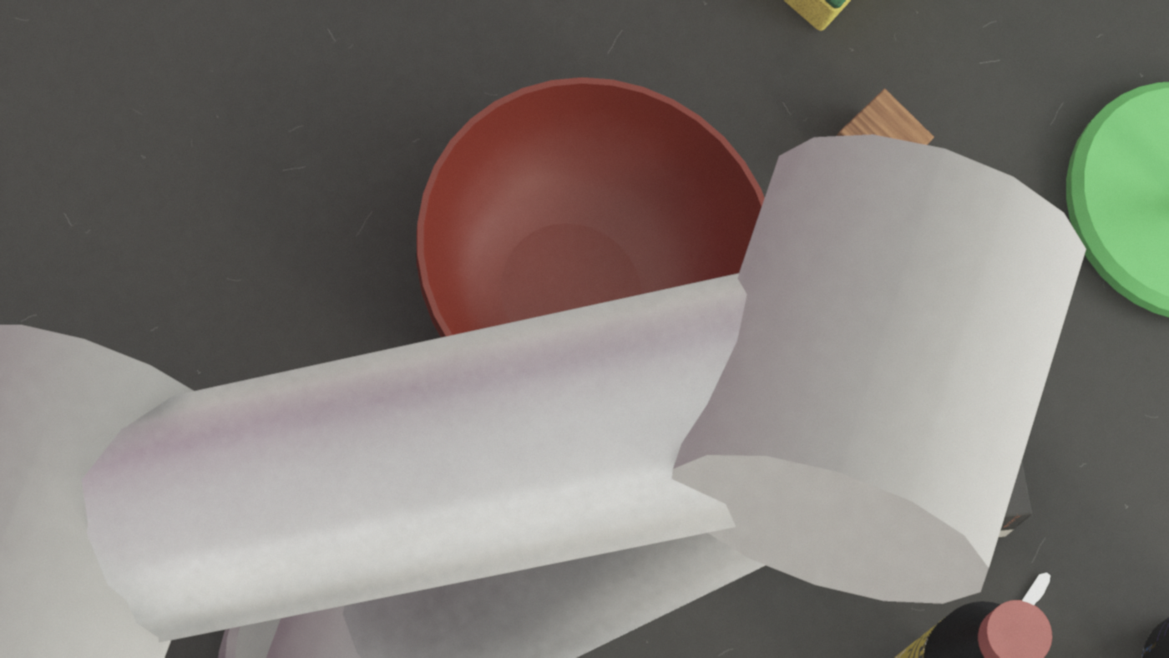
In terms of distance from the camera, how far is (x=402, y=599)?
5.470 ft

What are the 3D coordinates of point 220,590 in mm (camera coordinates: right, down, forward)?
(-123, 89, 1373)

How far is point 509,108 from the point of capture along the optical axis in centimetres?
191.7

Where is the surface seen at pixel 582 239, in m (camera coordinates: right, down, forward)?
(-0.001, -0.043, 1.962)

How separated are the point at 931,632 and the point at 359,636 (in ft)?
0.93

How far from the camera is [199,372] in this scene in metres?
1.90

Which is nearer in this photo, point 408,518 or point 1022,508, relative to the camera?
point 408,518

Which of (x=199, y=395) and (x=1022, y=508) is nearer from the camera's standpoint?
(x=199, y=395)

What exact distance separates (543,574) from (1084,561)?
1.663 feet

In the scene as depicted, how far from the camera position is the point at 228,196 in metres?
1.93

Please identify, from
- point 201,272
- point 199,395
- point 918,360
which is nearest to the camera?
point 918,360

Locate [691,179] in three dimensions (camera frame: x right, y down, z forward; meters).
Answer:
(0.052, -0.072, 1.953)

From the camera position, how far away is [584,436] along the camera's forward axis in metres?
1.33

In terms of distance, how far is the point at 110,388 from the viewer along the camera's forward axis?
4.557 ft

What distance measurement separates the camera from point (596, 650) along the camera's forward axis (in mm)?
1903

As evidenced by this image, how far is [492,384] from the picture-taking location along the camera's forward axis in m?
1.34

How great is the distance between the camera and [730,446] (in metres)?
1.29

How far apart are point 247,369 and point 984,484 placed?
0.67 metres

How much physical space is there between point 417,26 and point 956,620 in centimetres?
40.5

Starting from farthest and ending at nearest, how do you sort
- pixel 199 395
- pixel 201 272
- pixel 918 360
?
pixel 201 272
pixel 199 395
pixel 918 360

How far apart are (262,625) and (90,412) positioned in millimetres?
463

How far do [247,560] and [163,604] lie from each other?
37mm

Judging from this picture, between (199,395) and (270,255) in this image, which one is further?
(270,255)
